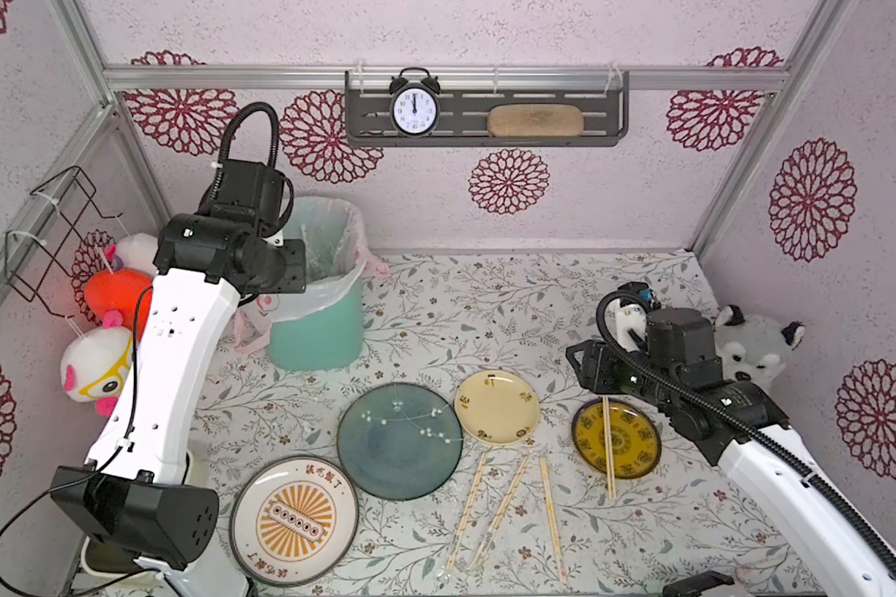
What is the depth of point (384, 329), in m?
1.108
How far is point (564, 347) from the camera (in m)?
1.078
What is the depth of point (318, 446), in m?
0.947
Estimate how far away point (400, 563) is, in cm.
82.6
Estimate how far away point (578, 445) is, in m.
0.934
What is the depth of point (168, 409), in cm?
44.3
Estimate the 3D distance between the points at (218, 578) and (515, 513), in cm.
46.5
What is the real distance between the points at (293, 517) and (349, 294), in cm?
36.3
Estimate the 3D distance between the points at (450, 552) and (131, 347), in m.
0.589
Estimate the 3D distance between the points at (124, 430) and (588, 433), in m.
0.758
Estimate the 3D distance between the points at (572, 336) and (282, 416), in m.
0.583
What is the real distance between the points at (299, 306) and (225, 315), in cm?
33.7
